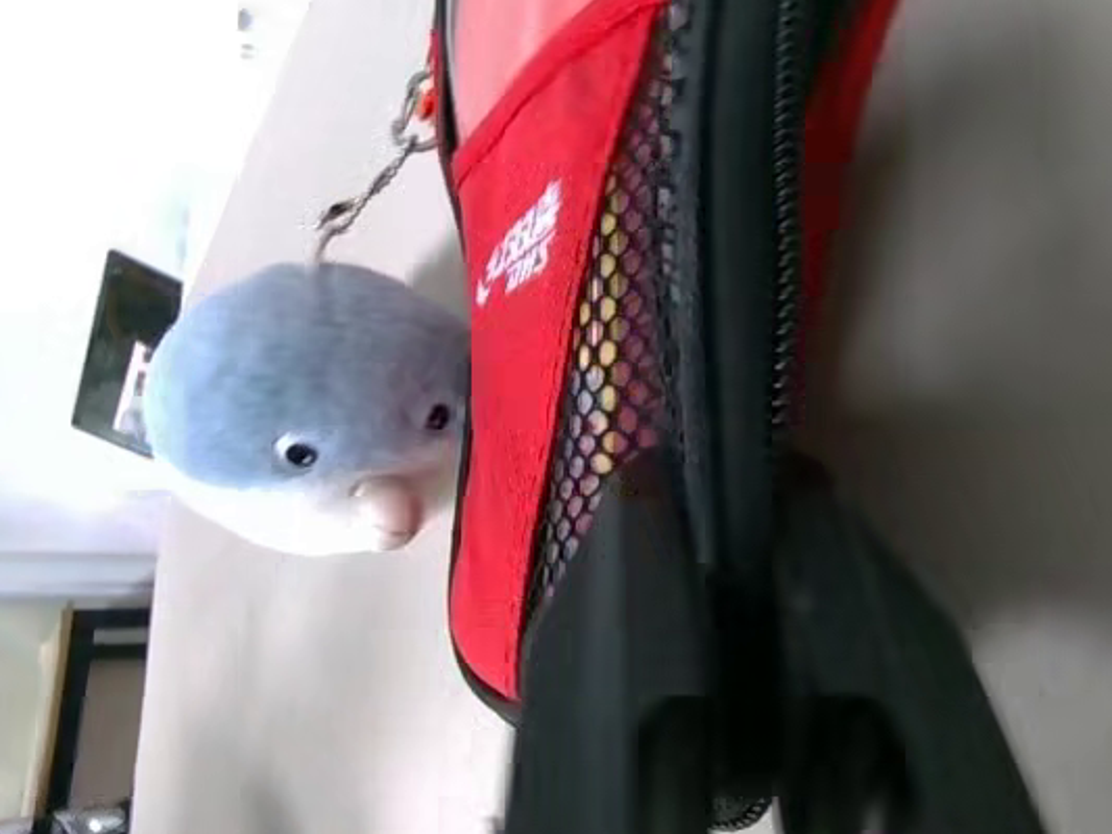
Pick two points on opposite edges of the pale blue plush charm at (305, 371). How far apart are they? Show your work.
Real size ≈ 7.2 cm
Opposite edges: (305, 265), (305, 553)
Size in the image = 553 - 265 = 288 px
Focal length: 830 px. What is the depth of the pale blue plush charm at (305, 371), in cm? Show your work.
Depth = focal length · real size / size in the image = 830 · 7.2 / 288 = 20.8 cm
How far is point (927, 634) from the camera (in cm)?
6.5
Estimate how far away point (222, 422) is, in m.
0.19
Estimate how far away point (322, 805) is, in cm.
28.6
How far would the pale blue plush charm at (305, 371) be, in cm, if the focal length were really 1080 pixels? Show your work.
Depth = focal length · real size / size in the image = 1080 · 7.2 / 288 = 27.0 cm
